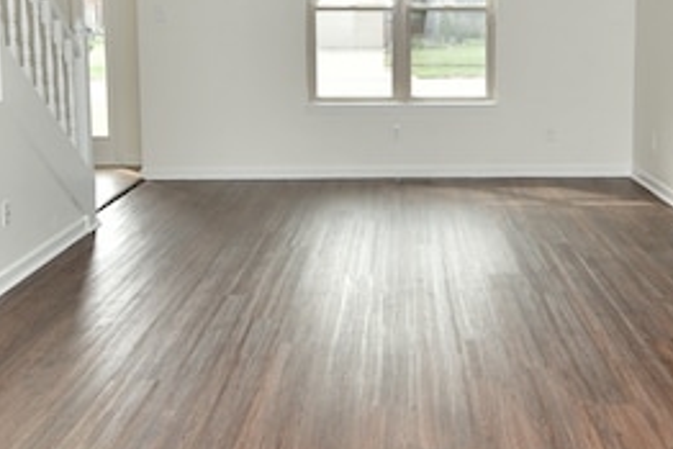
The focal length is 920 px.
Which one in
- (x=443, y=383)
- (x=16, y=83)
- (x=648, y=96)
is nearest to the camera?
(x=443, y=383)

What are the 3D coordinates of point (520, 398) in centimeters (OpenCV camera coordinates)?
(63, 59, 316)

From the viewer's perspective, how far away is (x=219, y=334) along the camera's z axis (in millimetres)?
3900

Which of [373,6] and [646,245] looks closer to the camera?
[646,245]

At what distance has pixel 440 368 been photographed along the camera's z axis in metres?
3.46

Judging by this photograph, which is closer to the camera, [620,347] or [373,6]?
[620,347]

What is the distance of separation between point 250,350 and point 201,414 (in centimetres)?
59

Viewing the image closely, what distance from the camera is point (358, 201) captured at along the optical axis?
654 centimetres

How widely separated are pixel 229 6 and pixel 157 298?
351cm

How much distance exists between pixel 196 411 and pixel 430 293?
153 cm

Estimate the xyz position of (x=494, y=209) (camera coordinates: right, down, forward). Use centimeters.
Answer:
(107, -11, 616)

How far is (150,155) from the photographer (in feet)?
24.7

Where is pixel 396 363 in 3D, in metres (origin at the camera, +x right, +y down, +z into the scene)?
(0.23, 0.51, 3.52)

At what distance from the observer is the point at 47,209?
5.16 m

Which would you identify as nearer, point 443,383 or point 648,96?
point 443,383

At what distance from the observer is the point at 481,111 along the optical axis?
24.0 ft

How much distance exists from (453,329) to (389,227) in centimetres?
193

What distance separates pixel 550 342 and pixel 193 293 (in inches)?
68.1

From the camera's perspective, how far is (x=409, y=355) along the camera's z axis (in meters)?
3.59

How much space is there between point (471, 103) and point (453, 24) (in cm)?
66

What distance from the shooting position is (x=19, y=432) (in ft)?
10.1

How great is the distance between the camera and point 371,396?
3232 mm

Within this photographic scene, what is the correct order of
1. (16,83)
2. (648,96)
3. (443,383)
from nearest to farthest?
(443,383)
(16,83)
(648,96)
